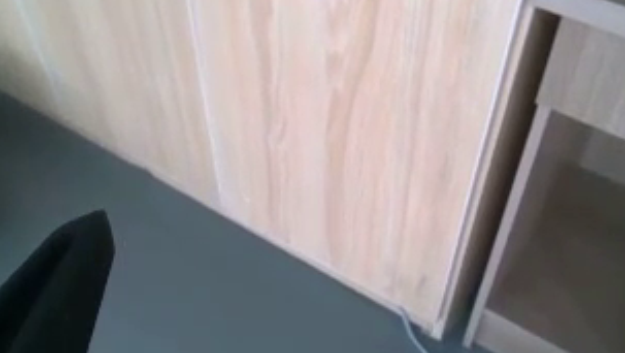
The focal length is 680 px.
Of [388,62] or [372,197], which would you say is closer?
[388,62]

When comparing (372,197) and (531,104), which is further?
(372,197)

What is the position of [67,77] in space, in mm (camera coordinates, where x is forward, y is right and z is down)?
(1256, -448, -175)

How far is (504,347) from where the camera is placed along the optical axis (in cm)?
111.8

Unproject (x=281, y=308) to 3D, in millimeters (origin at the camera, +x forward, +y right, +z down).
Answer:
(1228, -57, 248)

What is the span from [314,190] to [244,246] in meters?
0.33

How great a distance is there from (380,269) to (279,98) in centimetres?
32.8

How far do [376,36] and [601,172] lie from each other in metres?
0.66

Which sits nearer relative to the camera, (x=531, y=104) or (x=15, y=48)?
(x=531, y=104)

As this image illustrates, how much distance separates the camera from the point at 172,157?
123.0 centimetres

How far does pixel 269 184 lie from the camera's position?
3.640ft

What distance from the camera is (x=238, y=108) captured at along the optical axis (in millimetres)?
1030

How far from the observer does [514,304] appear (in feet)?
3.55

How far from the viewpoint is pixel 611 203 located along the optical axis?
123.1cm

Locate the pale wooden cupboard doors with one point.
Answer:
(331, 60)

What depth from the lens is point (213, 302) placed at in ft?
4.06

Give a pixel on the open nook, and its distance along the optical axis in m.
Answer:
(619, 267), 1.135 m

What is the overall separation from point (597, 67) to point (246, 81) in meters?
0.48

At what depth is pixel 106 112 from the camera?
1258 millimetres
